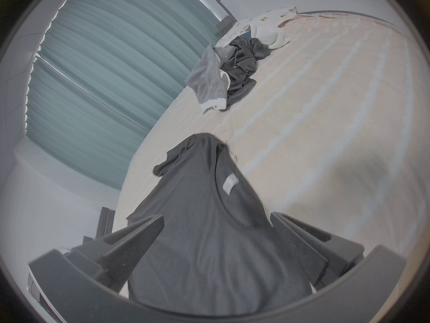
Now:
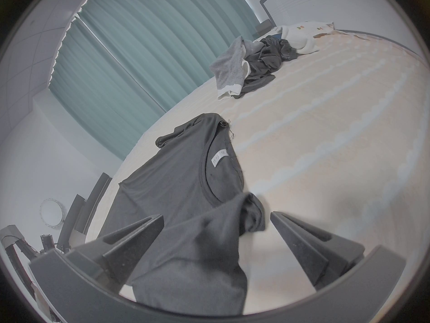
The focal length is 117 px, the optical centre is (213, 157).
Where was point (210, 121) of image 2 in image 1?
[205, 143]
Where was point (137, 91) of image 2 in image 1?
[114, 117]
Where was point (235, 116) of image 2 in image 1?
[229, 134]
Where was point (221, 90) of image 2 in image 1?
[204, 104]
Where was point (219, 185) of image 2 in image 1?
[239, 212]
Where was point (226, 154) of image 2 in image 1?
[236, 179]
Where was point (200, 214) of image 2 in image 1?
[231, 243]
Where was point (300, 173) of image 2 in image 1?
[309, 188]
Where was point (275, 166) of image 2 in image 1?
[286, 185]
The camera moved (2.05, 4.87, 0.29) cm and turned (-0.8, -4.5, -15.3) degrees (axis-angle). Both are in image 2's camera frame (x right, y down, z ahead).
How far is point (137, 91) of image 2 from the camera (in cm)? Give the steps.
Match in image 1: (114, 117)
Lens distortion: too large to triangulate
Estimated depth ≈ 135.8 cm
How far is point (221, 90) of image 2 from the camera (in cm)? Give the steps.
Match in image 1: (204, 104)
Lens distortion: too large to triangulate
Estimated depth ≈ 36.9 cm
